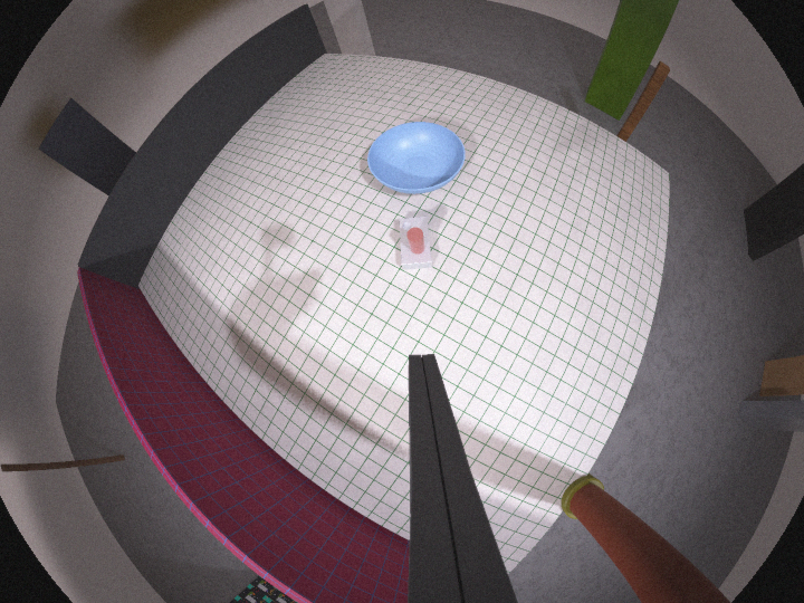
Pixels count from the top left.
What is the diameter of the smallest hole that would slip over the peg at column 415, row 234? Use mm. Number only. 26
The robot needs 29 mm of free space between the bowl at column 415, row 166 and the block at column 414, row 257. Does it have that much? Yes
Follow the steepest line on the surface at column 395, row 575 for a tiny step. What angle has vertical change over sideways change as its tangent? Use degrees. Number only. 90
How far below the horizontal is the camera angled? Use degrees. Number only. 75
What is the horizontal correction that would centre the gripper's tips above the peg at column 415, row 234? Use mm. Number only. 205
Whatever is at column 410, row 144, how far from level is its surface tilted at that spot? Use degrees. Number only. 40
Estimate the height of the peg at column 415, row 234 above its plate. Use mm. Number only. 52
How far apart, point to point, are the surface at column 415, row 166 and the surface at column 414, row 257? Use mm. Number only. 227
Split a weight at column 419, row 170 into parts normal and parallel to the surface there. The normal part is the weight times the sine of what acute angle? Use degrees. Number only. 90
